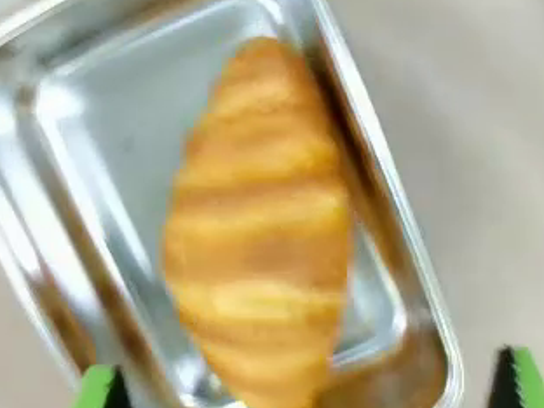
The estimated depth of the bread at <258, 236> from the camera is 8.0 inches.
The camera depth at the spot at pixel <316, 117> is 8.0 inches.
Seen from the camera, the spot at pixel <182, 293> lies at a depth of 8.3 inches.
Of the two, the spot at pixel <18, 354> and the container at <11, 86>, the one nearest the camera is the container at <11, 86>.
Measured in 3D, the distance from the bread at <258, 236> to the container at <11, 86> is 4.1 inches.
The spot at pixel <496, 333> sits 10.2 inches from the camera.
Measured from the camera, the spot at pixel <61, 40> is 8.2 inches away.
